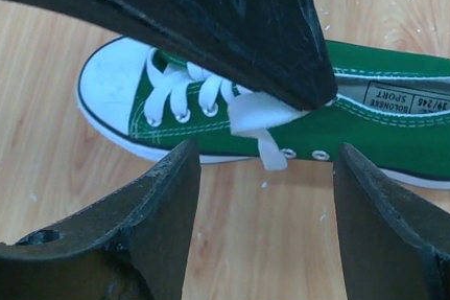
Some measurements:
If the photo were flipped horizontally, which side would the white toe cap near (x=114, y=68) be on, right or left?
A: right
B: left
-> A
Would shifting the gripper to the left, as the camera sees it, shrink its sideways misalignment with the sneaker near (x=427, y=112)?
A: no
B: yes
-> A
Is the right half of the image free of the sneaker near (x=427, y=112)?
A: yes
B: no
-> B
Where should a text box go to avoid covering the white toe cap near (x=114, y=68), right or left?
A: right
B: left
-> A
